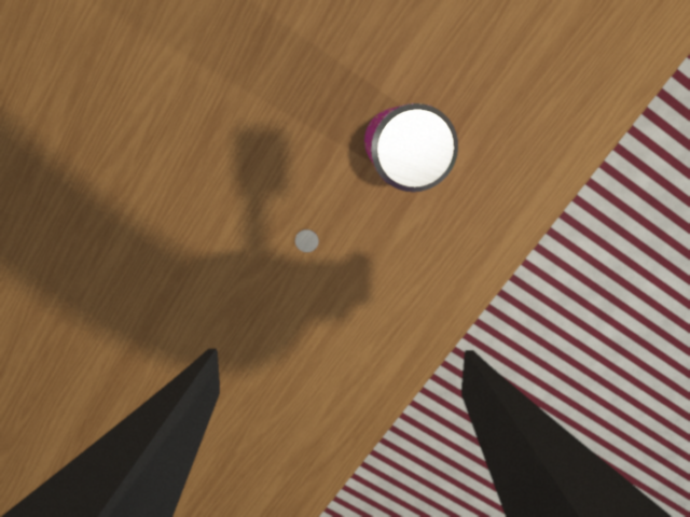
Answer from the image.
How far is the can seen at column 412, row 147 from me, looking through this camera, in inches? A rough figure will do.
11 inches or so.
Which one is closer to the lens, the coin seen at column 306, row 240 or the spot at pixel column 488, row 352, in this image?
Going with the coin seen at column 306, row 240.
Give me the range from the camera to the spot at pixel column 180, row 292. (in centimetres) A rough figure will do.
The camera is 46 centimetres from the spot at pixel column 180, row 292.
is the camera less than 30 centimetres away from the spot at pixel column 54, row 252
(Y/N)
N.
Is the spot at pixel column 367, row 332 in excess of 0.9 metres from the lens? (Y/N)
N.
